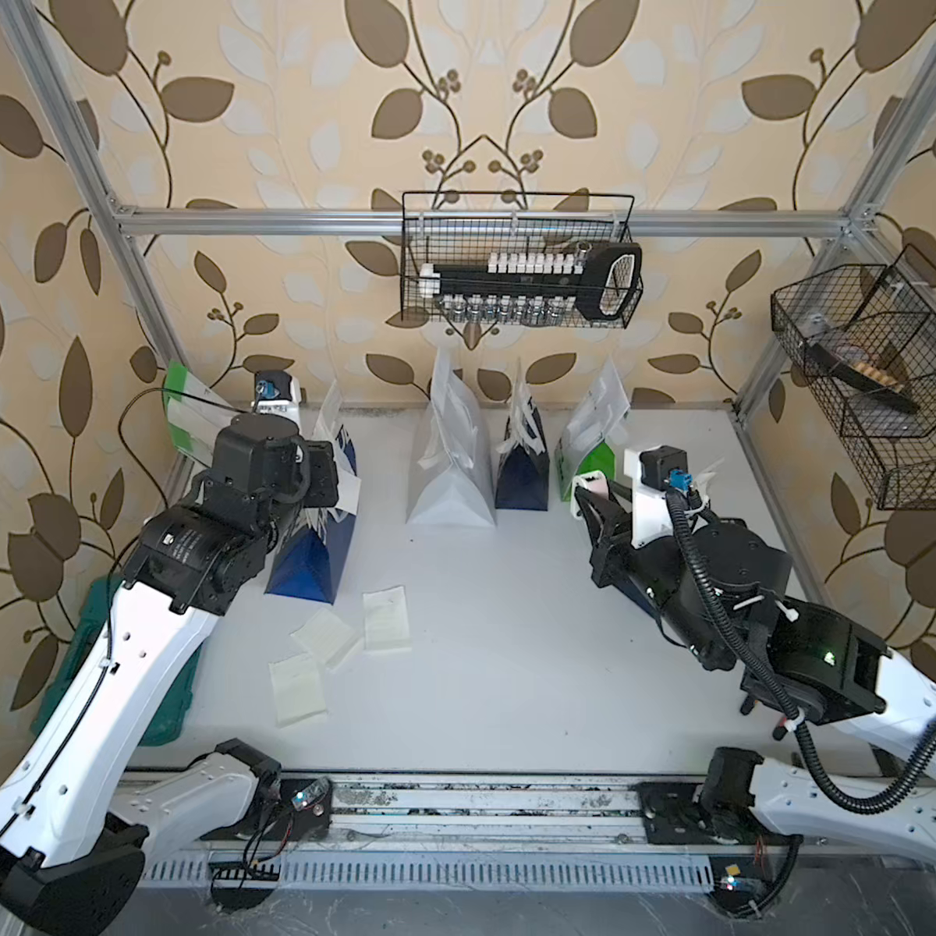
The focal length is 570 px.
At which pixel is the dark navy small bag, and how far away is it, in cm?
(530, 425), 97.9 cm
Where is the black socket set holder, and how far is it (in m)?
(600, 281), 0.851 m
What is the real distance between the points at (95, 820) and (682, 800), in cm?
69.0
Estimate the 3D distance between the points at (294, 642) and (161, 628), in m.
0.525
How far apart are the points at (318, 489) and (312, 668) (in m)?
0.407
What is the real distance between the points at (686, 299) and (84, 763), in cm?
110.7
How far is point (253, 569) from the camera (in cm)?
46.8
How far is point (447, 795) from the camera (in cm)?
77.5
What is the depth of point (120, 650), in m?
0.409
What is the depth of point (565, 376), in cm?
120.9
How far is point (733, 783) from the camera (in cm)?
64.9
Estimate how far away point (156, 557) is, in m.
0.435
